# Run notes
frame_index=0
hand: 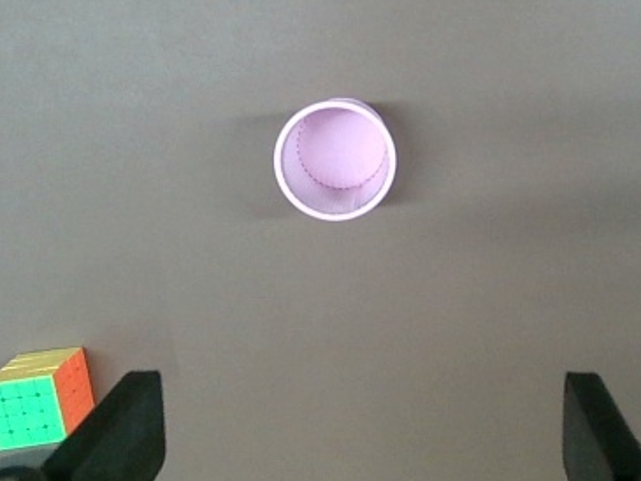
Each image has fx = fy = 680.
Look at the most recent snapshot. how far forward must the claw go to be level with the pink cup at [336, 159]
About 42.6 cm, forward only.

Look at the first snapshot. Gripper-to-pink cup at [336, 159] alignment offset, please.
Go 5.2 cm left and 2.5 cm up.

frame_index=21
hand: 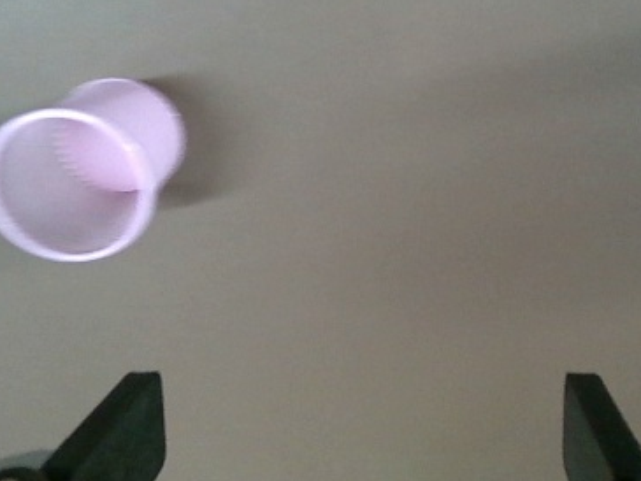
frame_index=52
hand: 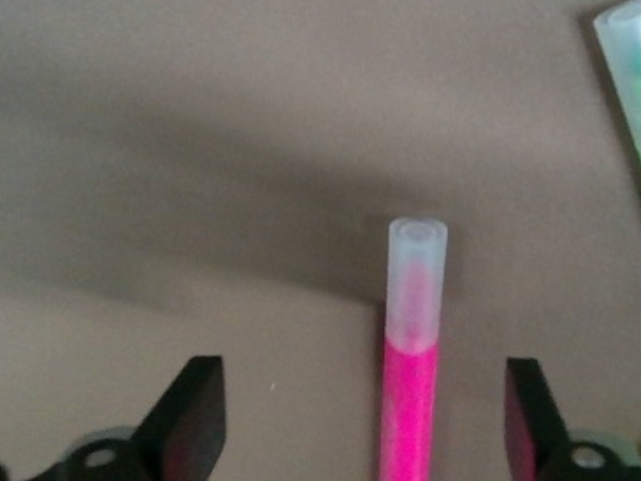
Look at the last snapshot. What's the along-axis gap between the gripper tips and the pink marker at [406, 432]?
About 3.9 cm.

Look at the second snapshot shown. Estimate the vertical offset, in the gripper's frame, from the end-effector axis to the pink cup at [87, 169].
2.9 cm up.

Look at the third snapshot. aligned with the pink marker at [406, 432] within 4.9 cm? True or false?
true

